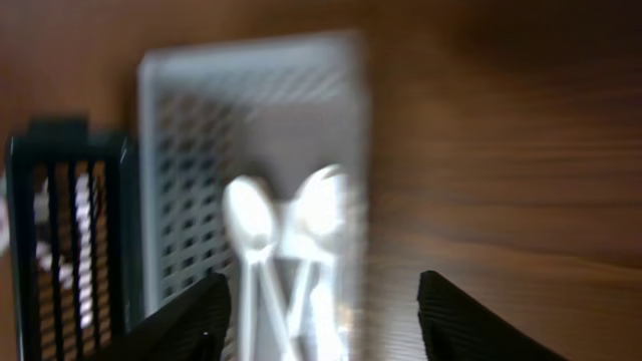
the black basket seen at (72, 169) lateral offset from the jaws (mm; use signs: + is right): -197
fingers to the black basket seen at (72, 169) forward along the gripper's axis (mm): 164
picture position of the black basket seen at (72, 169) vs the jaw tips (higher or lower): higher
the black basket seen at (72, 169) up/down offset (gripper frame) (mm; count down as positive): 29
